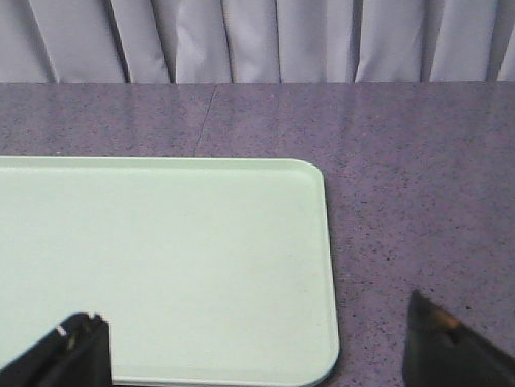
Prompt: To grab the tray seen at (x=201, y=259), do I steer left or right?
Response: Left

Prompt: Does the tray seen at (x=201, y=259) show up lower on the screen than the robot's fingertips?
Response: No

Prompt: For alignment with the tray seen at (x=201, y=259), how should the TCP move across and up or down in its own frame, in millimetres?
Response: Left: 40 millimetres / down: 118 millimetres

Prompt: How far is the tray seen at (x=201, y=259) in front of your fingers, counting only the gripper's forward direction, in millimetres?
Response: 281 millimetres

